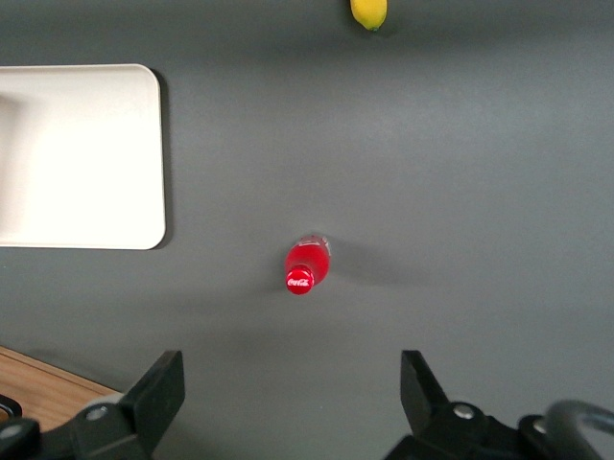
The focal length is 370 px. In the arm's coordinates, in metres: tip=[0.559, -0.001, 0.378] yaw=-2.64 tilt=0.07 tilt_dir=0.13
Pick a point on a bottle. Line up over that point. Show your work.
Bottle: pixel (308, 259)
Spot straight below the gripper: (322, 245)
Error right in the picture ≈ -0.013 m
Error up in the picture ≈ -0.004 m
Picture right, in the arm's axes = (cos(yaw), sin(yaw)) = (cos(-2.64), sin(-2.64)) = (-0.877, -0.481)
Picture up, in the arm's axes = (-sin(yaw), cos(yaw)) = (0.481, -0.877)
Move = error right · picture right + error up · picture up = -0.013 · (-0.877, -0.481) + (-0.004) · (0.481, -0.877) = (0.009, 0.010) m
Goal = tip + move = (0.559, -0.001) + (0.009, 0.010) = (0.568, 0.009) m
Distance to move = √(0.009² + 0.010²) = 0.013 m
Already lined up (within 0.02 m)? 0.013 < 0.02, so yes
